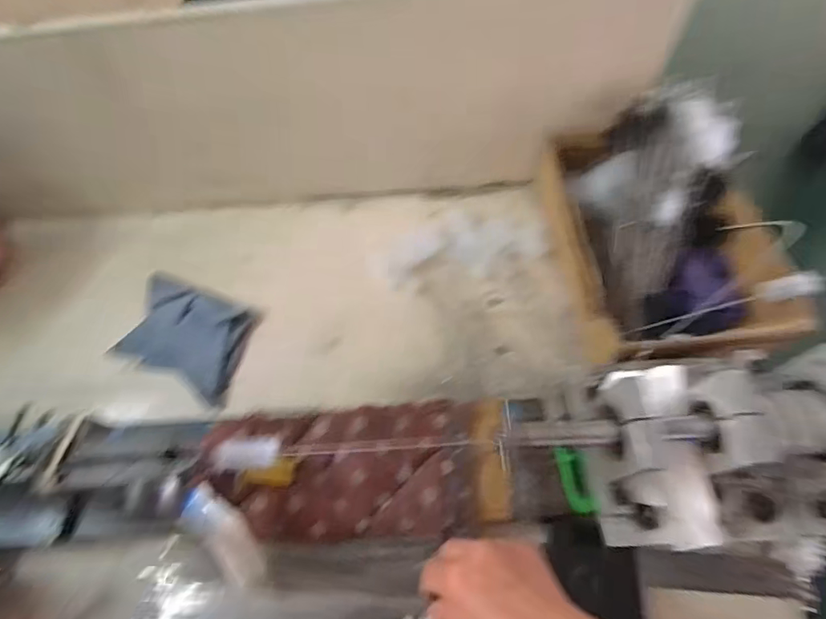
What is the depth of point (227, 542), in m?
0.351
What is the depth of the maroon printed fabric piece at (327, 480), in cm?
40.8
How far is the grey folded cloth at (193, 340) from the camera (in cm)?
53.9
